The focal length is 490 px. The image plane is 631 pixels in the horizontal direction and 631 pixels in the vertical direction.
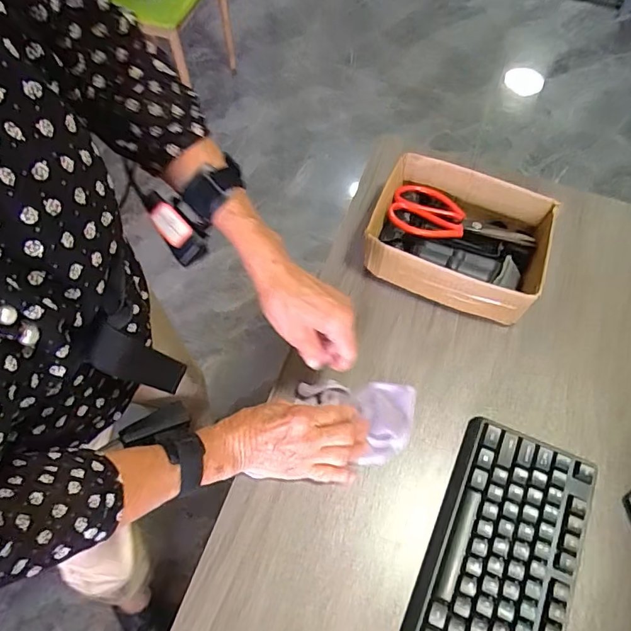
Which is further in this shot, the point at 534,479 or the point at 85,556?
the point at 85,556

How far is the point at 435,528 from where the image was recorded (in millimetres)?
510

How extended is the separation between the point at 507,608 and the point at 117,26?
589 mm

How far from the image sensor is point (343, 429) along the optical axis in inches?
20.28

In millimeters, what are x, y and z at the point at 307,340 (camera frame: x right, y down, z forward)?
(-7, 23, 448)

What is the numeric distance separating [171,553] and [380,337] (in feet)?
2.83

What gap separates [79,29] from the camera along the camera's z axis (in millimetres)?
322

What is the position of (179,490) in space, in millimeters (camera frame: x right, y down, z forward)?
(-125, 161, 449)

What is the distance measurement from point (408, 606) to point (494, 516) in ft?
0.40

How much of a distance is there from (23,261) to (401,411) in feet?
1.37

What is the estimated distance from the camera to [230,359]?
138.5 centimetres

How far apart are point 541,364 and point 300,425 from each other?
320 millimetres

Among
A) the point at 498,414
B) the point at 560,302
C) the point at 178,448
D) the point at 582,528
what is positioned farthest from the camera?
the point at 560,302

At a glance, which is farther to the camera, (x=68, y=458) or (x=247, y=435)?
(x=247, y=435)

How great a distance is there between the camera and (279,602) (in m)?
0.49

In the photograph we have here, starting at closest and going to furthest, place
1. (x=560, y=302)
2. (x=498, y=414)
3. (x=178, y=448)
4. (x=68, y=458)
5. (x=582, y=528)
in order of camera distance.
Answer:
(x=68, y=458), (x=178, y=448), (x=582, y=528), (x=498, y=414), (x=560, y=302)

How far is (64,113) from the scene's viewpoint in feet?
0.88

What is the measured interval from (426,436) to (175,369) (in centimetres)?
28.7

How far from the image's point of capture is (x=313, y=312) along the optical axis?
1.414 ft

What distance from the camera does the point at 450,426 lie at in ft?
1.84

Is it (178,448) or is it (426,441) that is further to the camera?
(426,441)

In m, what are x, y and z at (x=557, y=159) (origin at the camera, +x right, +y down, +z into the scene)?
(0.871, -0.565, 1.763)

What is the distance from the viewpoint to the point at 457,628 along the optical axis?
0.46 meters
